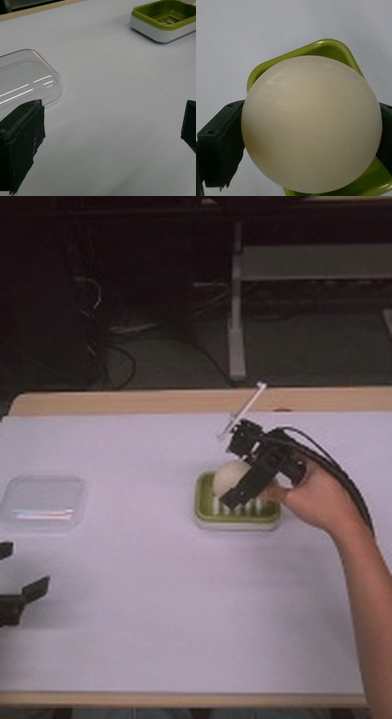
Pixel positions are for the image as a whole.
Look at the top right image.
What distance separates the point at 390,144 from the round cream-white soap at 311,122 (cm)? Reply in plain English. 3.7 cm or so.
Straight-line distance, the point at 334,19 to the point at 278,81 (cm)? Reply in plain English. Best guess: 14.9 cm.
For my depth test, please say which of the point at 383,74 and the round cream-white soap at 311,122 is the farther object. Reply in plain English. The point at 383,74 is further away.
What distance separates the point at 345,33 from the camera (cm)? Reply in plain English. 18.9 cm from the camera.
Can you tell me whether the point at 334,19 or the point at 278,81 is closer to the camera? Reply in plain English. The point at 278,81.
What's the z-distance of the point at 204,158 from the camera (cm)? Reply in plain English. It's 6.4 cm away.
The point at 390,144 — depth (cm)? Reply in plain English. Roughly 7.8 cm from the viewpoint.
